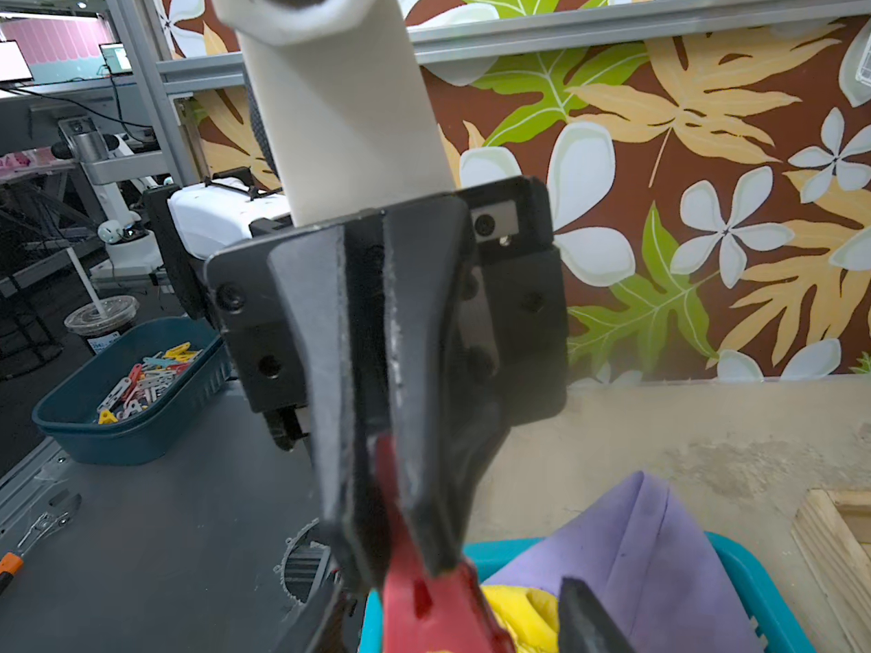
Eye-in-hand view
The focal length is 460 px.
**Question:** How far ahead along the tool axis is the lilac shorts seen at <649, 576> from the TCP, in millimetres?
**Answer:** ~132 mm

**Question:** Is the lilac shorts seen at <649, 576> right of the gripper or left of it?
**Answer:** right

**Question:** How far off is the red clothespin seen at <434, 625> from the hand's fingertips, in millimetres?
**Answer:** ~16 mm

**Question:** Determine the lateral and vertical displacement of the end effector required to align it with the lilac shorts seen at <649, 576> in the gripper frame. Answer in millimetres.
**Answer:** right 122 mm, down 157 mm

